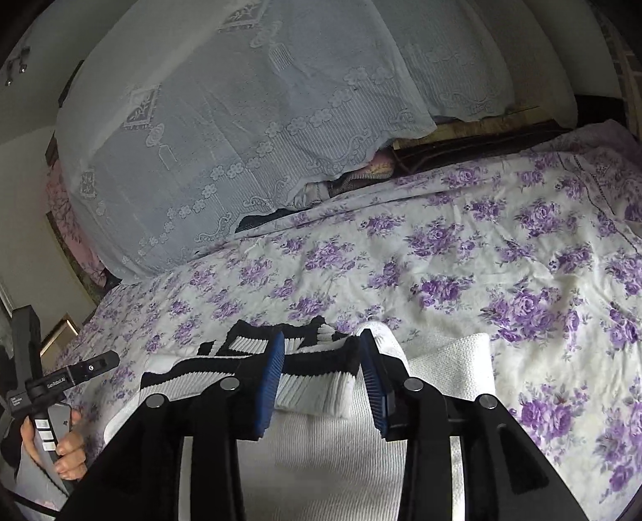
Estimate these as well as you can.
Of pixel (244, 99) and pixel (342, 428), nearest the camera position is pixel (342, 428).
The black-and-white hem near (317, 383) is at a depth of 15 cm.
The range from the camera to the sweater near (321, 466) is 12 cm.
